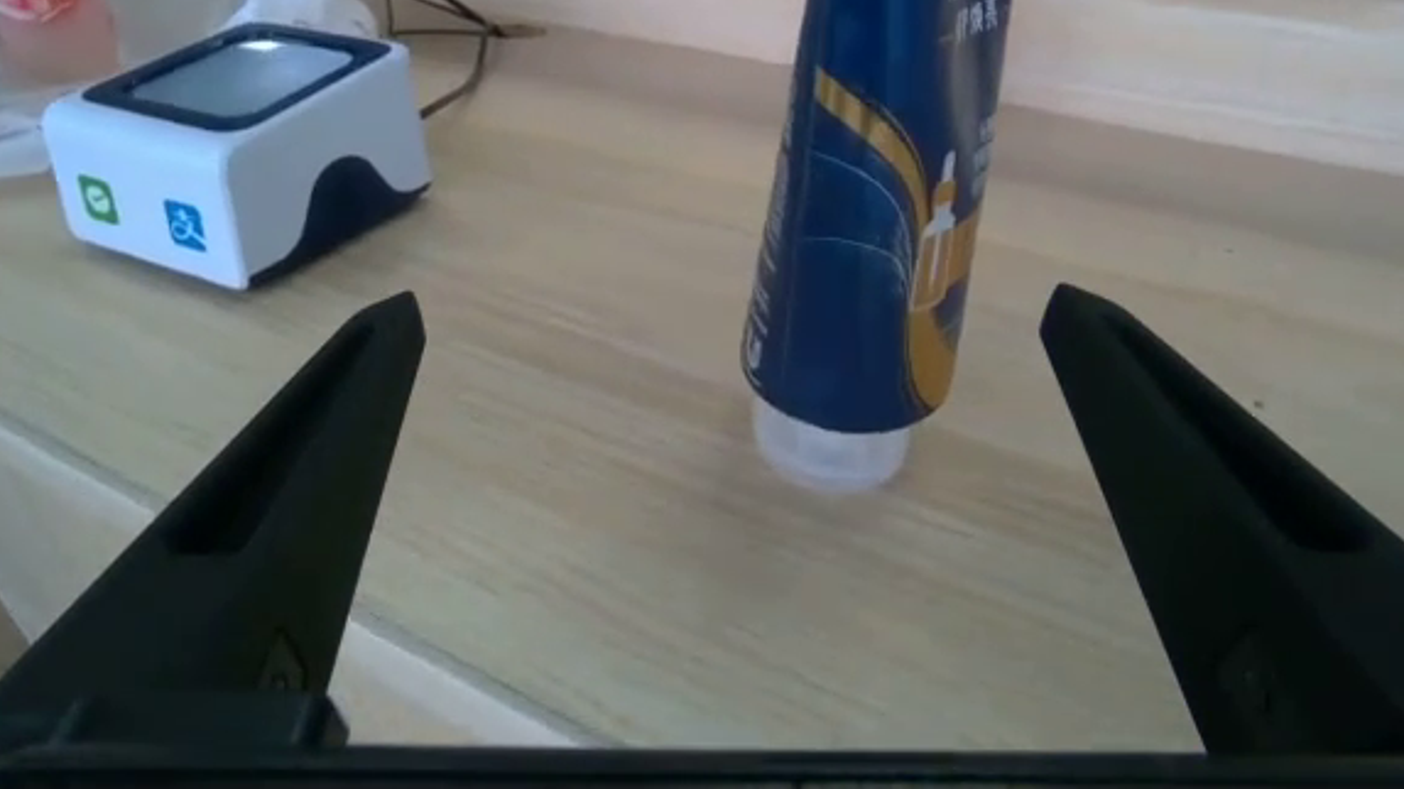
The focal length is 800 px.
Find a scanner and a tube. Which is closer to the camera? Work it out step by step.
Scanner: pixel (231, 148), depth: about 28.4 cm
Tube: pixel (883, 199), depth: about 16.9 cm
Comparison: 16.9 < 28.4
Closer: tube
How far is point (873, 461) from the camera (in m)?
0.221
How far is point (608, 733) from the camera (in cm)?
17.4
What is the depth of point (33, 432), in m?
0.245
